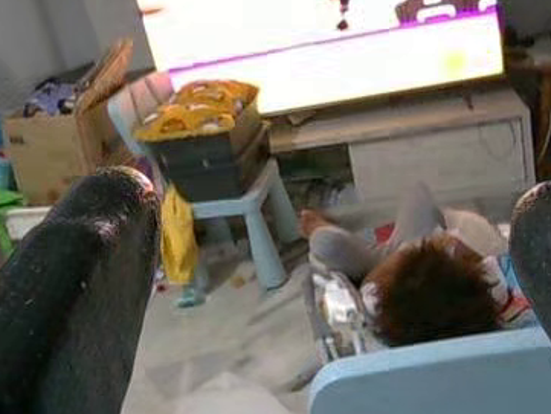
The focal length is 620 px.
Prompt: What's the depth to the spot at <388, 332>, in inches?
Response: 38.3 in

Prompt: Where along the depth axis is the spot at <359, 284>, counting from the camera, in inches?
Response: 51.5 in

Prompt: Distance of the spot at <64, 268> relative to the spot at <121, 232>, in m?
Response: 0.012 m

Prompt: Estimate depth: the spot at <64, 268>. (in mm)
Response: 72 mm

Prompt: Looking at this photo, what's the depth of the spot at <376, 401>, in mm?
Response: 481 mm

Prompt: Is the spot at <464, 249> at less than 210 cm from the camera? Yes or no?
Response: Yes

